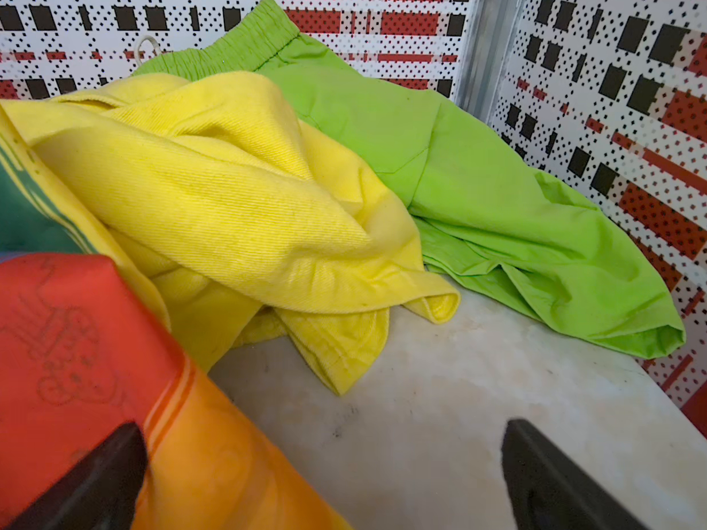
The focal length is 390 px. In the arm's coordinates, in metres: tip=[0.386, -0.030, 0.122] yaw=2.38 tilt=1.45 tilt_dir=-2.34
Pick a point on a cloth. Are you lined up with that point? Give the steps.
Cloth: at (513, 232)
Going straight down, the gripper lands at: (320, 482)
Gap right in the image ≈ 0.148 m
Gap up in the image ≈ 0.191 m
Image right, in the arm's axes = (cos(yaw), sin(yaw)) = (cos(2.38), sin(2.38)) = (-0.724, 0.690)
Image up, in the arm's axes = (-sin(yaw), cos(yaw)) = (-0.690, -0.724)
Move = gap right * image right + gap up * image up = 0.148 * (-0.724, 0.690) + 0.191 * (-0.690, -0.724) = (-0.239, -0.036) m
Goal = tip + move = (0.386, -0.030) + (-0.239, -0.036) = (0.147, -0.066) m
Distance to move = sqrt((-0.239)^2 + (-0.036)^2) = 0.242 m
Lined up (within 0.02 m)? 0.242 >= 0.02, so no
